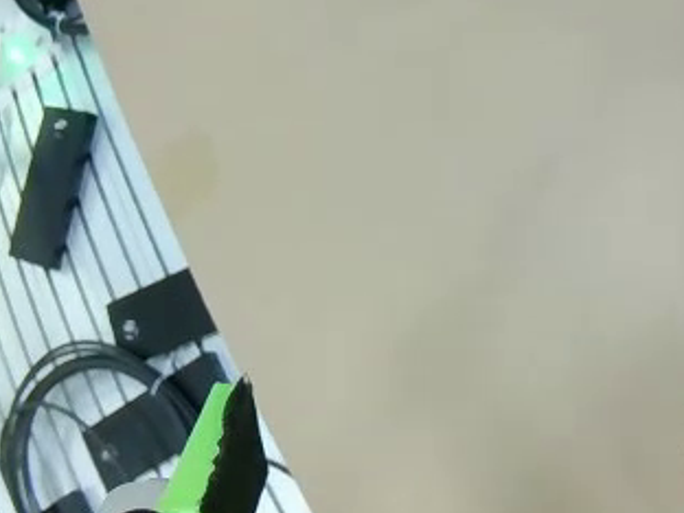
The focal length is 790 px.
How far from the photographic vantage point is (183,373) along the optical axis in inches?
25.44

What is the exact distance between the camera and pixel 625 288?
0.397 meters

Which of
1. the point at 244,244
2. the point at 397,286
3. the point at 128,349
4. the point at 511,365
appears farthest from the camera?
the point at 128,349

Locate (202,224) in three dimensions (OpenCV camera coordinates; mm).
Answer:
(-88, -19, 498)

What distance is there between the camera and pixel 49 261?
0.714 meters

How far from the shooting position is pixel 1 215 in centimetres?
76.6

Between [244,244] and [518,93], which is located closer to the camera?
[518,93]

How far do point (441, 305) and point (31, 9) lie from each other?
55.8 centimetres

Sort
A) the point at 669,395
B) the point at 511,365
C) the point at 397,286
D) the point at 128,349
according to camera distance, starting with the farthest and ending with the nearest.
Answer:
the point at 128,349 > the point at 397,286 > the point at 511,365 > the point at 669,395

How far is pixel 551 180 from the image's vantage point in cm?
41.9

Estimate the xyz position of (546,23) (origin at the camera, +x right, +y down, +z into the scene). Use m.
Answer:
(0.115, -0.132, 0.429)

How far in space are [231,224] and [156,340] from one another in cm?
21.0

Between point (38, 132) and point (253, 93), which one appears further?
point (38, 132)

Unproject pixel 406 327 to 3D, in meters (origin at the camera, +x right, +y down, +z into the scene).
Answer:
(0.035, 0.040, 0.440)

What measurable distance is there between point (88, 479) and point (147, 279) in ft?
0.630

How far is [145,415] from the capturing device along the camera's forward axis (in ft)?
2.144

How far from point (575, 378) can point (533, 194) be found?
102 mm

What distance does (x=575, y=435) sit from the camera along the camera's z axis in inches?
15.71

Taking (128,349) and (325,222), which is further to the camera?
(128,349)

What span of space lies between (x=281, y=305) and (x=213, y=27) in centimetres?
19.3

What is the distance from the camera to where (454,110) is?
444mm

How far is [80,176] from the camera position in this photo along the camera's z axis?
2.374ft

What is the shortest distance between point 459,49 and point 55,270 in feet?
1.513
